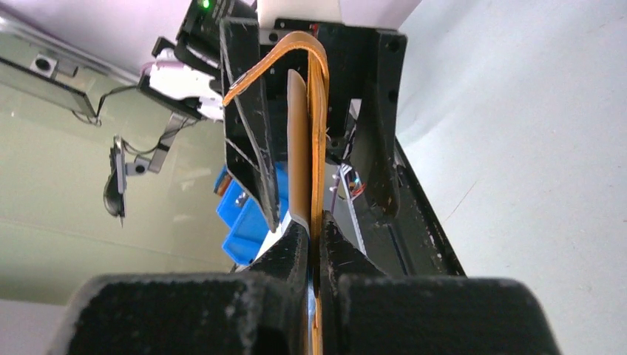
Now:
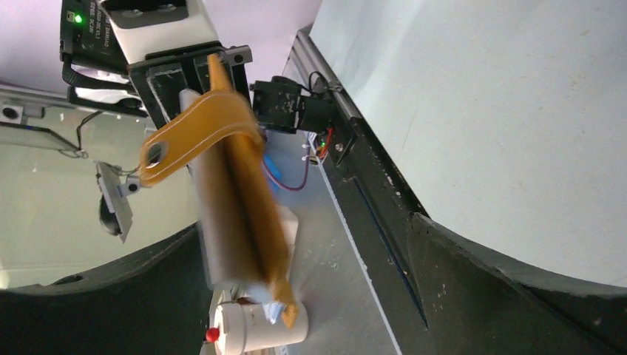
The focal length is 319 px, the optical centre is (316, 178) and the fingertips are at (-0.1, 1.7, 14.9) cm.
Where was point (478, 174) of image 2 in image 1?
[538, 263]
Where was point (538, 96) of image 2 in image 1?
[624, 209]
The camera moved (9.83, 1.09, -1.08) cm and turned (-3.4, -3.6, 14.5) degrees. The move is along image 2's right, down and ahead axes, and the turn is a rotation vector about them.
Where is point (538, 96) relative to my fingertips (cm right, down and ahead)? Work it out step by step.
Match in image 1: (624, 209)
Lens distortion: small
Corrected for the turn = (624, 209) rotated by (3.4, 3.6, -14.5) degrees = (662, 106)
Disparity in x = 662 − 538 = 124 px
Pixels from centre = 662 − 316 = 346 px
Depth = (focal length × move right − pixels from centre × move ahead) ÷ disparity = (319 × 9.83 − 346 × (-1.08)) ÷ 124 = (3135.77 − (-373.68)) ÷ 124 = 3509.45 ÷ 124 = 28.3 cm
Right of the camera ≈ 20.0 cm
Down from the camera ≈ -7.4 cm
From the fingertips = (right, down, depth) − fingertips = (20.0, -7.4, 28.3) − (-0.1, 1.7, 14.9) = (20.1, -9.1, 13.4) cm
Would closing now pinch that exact spot? no
